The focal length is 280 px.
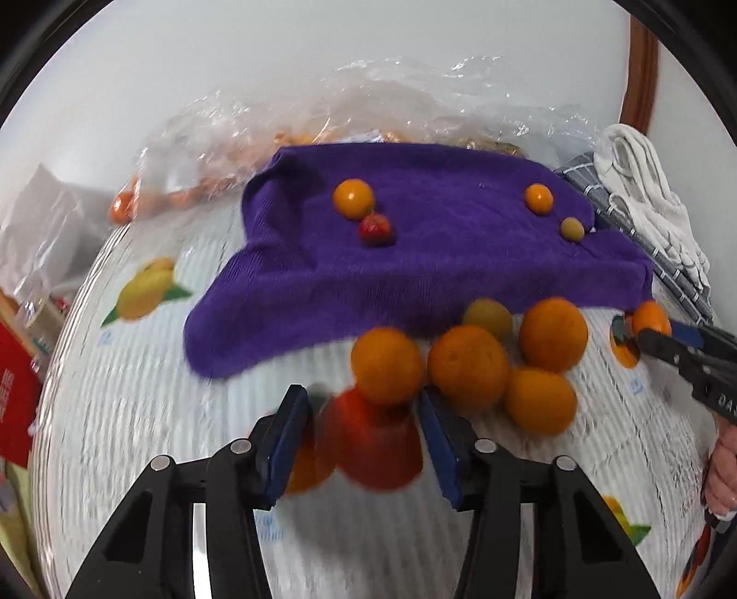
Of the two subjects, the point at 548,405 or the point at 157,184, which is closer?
the point at 548,405

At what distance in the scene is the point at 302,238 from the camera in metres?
0.195

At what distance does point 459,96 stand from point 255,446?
1.360ft

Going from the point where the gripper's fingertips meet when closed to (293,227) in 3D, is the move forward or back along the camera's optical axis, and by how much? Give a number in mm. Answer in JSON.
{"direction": "forward", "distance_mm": 63}

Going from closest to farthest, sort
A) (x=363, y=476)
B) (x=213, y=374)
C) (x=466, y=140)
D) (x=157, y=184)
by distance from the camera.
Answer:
(x=363, y=476) < (x=213, y=374) < (x=157, y=184) < (x=466, y=140)

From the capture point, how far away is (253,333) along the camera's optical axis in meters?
0.133

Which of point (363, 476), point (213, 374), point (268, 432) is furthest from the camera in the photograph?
point (213, 374)

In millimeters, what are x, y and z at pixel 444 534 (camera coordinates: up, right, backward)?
(-90, 34, -90)

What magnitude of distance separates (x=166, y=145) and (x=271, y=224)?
0.663 feet

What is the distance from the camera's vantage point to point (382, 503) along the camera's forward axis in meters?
0.100

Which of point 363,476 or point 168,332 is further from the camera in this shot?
point 168,332

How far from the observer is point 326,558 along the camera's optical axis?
0.274ft

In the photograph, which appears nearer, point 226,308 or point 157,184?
point 226,308

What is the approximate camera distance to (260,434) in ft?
0.267

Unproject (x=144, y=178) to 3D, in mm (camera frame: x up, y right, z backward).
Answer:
(149, -231, -203)

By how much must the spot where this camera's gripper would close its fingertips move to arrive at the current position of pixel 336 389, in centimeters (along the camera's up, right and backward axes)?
(0.1, -1.3, -0.2)

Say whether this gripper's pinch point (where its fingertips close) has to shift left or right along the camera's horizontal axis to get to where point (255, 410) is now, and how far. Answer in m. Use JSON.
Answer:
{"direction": "left", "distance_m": 0.051}

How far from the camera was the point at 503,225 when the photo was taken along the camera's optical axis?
0.220m

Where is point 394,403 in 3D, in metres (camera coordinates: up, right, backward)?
(-0.036, 0.013, -0.116)

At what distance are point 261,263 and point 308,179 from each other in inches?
6.07

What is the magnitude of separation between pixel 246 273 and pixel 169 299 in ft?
0.301

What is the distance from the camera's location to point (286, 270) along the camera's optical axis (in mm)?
142

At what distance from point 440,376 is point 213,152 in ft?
0.948

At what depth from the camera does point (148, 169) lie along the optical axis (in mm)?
200

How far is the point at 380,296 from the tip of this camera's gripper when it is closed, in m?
0.047

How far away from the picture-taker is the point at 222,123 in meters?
0.220

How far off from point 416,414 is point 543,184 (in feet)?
1.075
